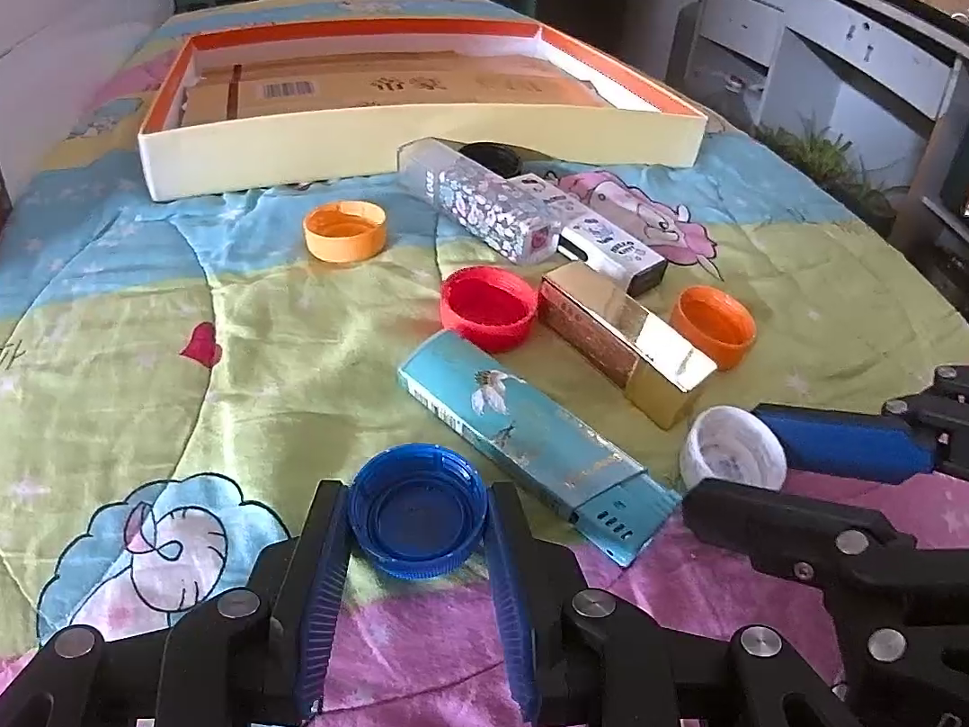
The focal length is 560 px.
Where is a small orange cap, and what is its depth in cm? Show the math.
Pixel: (343, 230)
Edges: (304, 232), (386, 232)
Span in the image = 386 − 304 = 82 px
True span ≈ 3.1 cm
Depth = focal length × true span ÷ span in the image = 560 × 3.1 ÷ 82 = 21.2 cm
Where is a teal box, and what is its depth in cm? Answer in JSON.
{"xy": [589, 482], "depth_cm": 12.7}
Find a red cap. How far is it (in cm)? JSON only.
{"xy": [488, 303], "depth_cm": 18.2}
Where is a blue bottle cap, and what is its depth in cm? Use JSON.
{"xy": [419, 502], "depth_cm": 12.5}
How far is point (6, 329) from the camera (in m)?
0.16
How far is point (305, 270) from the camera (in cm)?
19.4
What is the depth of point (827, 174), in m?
1.09
